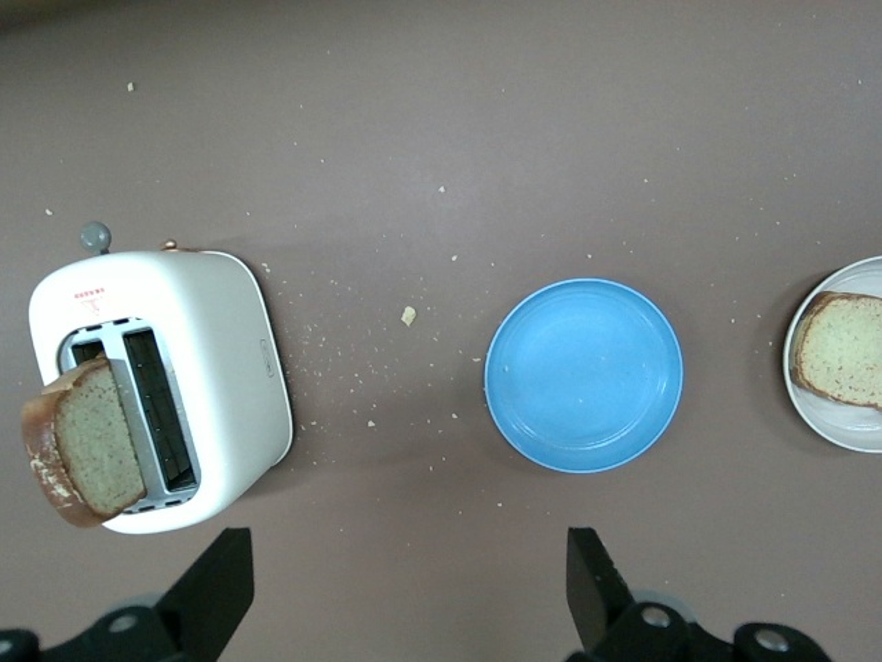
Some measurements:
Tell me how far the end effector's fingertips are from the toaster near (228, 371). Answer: The fingertips are 319 millimetres from the toaster near (228, 371).
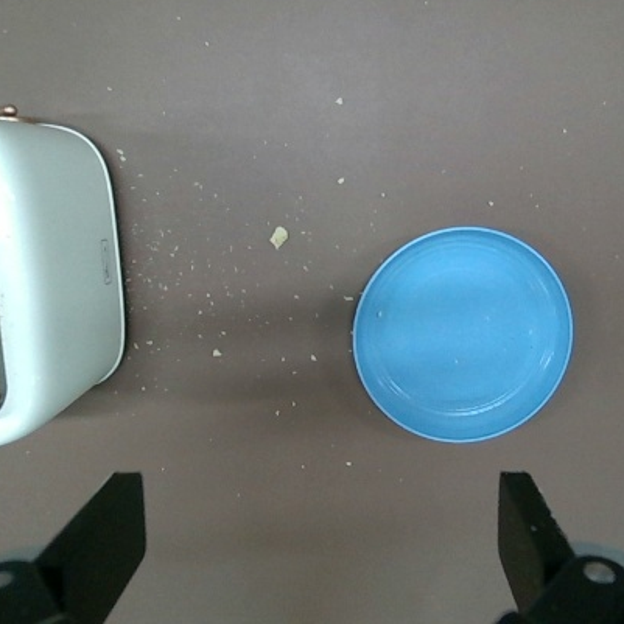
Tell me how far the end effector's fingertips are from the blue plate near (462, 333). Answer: The fingertips are 406 millimetres from the blue plate near (462, 333).
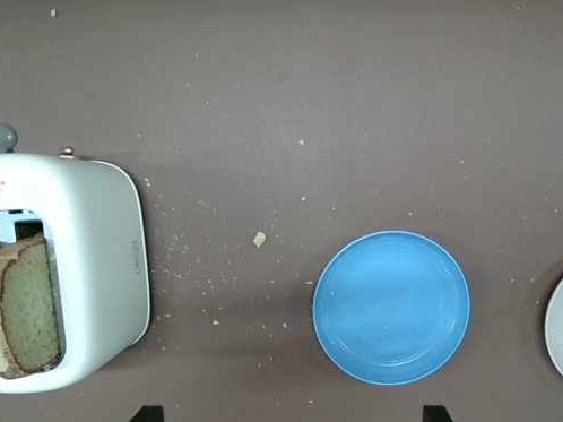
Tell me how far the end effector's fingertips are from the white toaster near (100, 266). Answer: The fingertips are 331 millimetres from the white toaster near (100, 266).
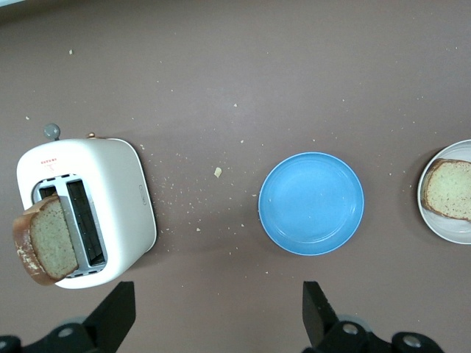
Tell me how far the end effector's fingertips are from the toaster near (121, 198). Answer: The fingertips are 323 millimetres from the toaster near (121, 198).
